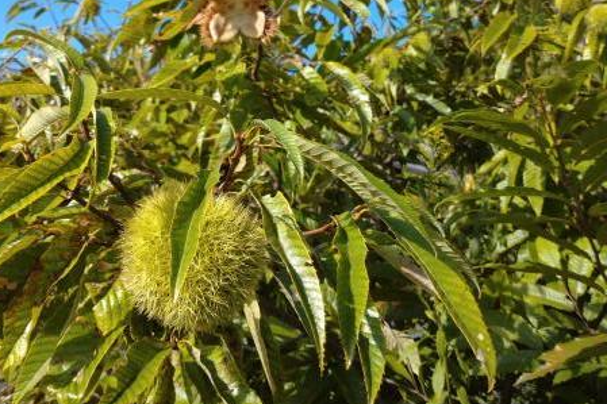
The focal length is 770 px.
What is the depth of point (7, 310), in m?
0.428
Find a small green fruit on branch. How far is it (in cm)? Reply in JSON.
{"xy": [207, 268], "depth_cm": 40.6}
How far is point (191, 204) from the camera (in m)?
0.367
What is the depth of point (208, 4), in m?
0.537
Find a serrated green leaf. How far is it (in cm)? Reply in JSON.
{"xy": [413, 246], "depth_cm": 34.0}
